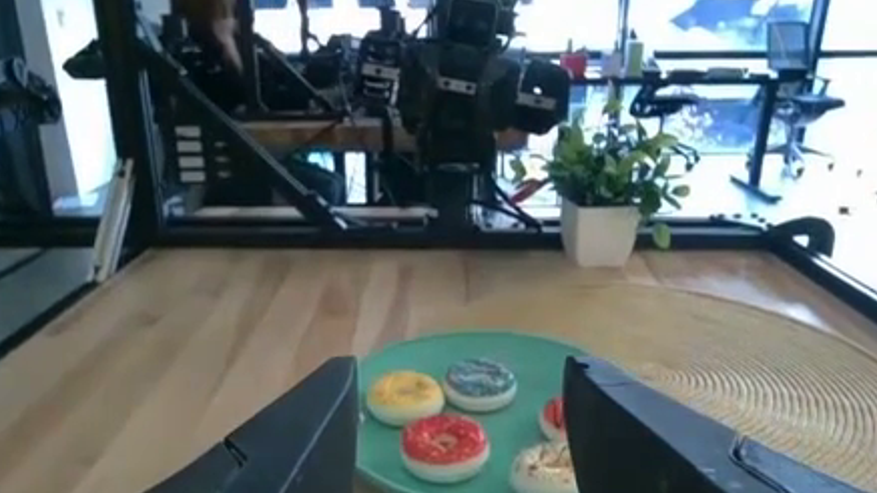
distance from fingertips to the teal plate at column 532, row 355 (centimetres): 37.2
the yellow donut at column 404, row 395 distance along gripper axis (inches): 10.6
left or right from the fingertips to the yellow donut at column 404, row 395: left
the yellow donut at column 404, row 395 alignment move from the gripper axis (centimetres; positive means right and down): [-1.6, 15.6]
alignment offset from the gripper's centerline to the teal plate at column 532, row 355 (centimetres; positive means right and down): [7.5, 15.7]
